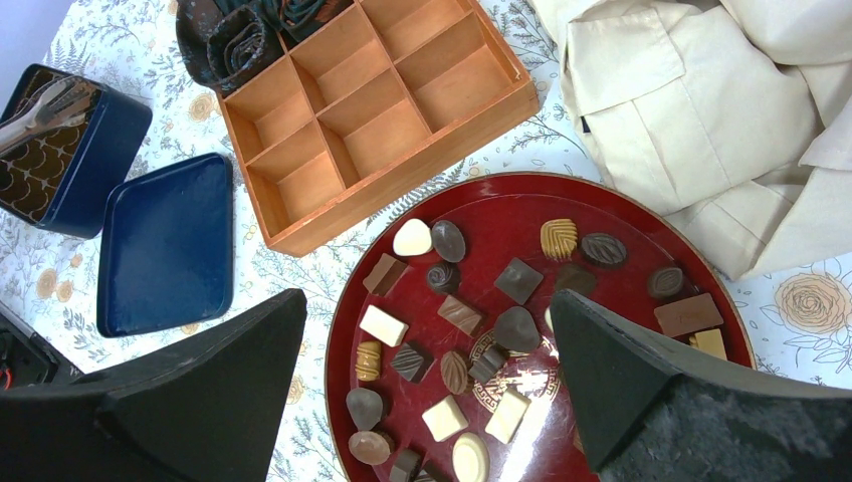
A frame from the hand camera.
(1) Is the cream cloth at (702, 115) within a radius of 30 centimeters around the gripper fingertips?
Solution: yes
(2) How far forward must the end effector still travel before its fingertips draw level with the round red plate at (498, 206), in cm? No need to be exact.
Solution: approximately 17 centimeters
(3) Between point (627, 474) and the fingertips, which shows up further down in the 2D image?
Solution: point (627, 474)
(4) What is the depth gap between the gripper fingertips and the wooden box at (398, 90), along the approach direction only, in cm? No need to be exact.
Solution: approximately 29 centimeters
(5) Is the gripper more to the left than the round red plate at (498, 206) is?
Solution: yes
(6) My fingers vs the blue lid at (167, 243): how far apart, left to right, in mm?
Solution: 294 millimeters left
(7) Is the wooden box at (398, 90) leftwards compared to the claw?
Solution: yes
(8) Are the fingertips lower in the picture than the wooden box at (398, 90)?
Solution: yes
